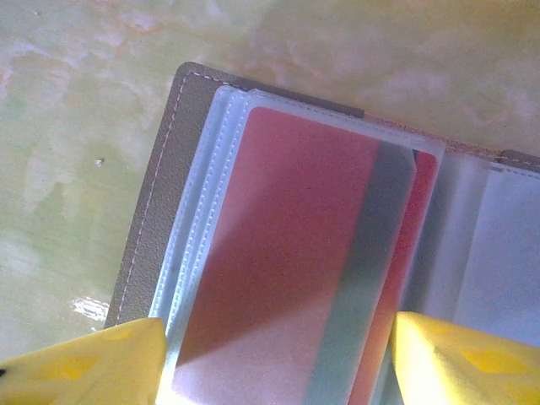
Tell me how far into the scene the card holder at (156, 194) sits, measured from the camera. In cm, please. 10 cm from the camera.
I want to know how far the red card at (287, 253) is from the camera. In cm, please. I'd say 9 cm.
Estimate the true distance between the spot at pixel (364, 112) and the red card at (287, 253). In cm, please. They're about 5 cm apart.
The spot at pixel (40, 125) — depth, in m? 0.11 m, roughly.
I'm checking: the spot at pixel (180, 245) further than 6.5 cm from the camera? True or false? True.
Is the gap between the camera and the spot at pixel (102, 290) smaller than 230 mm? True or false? True.
